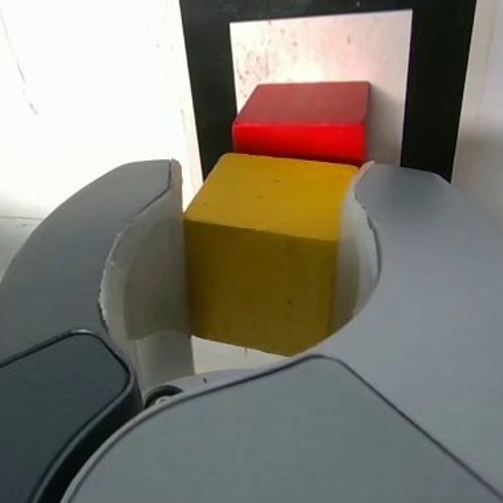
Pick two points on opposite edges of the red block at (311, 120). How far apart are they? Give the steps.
Real span: about 4.0 cm
Edge pixels: (237, 116), (364, 124)
Span in the image = sqrt((364 - 237)^2 + (124 - 116)^2) = 127 px
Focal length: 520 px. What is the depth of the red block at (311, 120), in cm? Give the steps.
Distance = focal length * real span / span in the image = 520 * 4.0 / 127 = 16.4 cm
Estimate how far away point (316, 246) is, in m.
0.117
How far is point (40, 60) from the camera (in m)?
0.221
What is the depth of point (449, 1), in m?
0.163
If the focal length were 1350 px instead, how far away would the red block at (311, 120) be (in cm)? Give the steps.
Distance = focal length * real span / span in the image = 1350 * 4.0 / 127 = 42.5 cm
